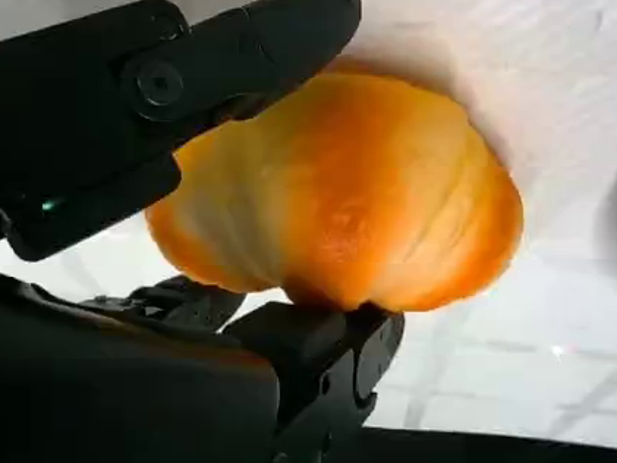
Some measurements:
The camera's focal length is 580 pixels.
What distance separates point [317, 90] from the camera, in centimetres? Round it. Maybe 12 centimetres.
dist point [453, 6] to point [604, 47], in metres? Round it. Roughly 0.03 metres.
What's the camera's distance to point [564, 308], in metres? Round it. It's 0.23 metres away.
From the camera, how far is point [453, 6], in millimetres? Maybe 120 millimetres.
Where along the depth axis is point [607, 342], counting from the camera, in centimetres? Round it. 25 centimetres, roughly.
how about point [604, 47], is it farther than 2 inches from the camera yep
